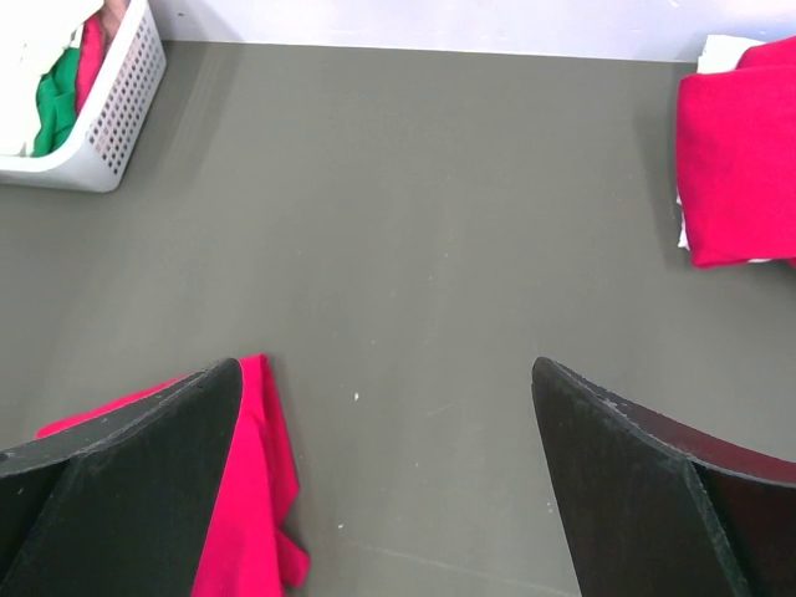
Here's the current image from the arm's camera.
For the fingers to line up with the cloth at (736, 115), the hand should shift 27.9 cm to the right.
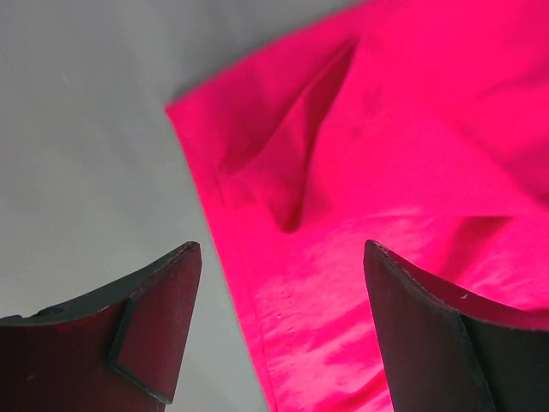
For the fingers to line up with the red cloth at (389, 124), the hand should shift 4.7 cm to the right.
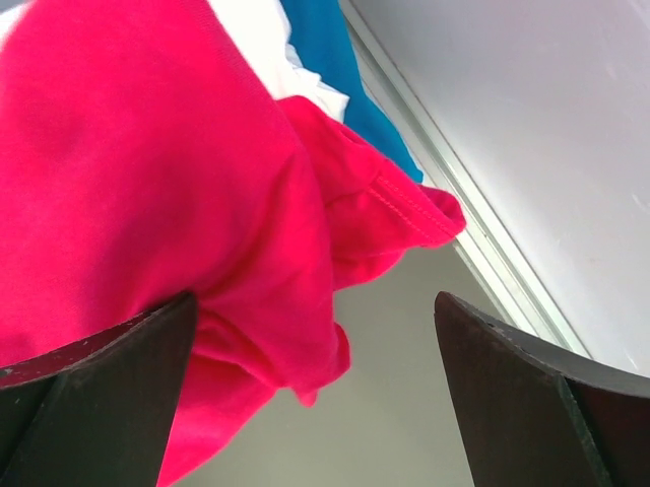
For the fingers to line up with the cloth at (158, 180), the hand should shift 4.9 cm to the left.
